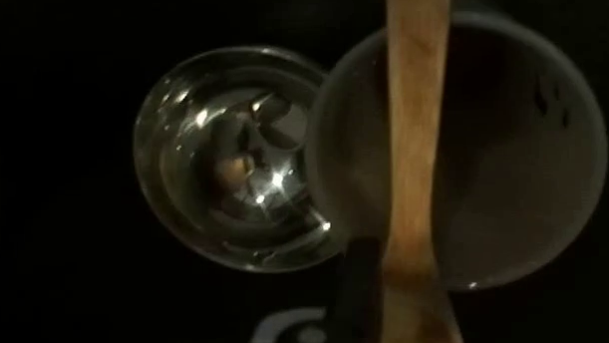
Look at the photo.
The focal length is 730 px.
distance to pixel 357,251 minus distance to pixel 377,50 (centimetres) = -7.4
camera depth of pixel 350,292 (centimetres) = 13.1
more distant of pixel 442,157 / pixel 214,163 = pixel 214,163
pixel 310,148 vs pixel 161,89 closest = pixel 310,148
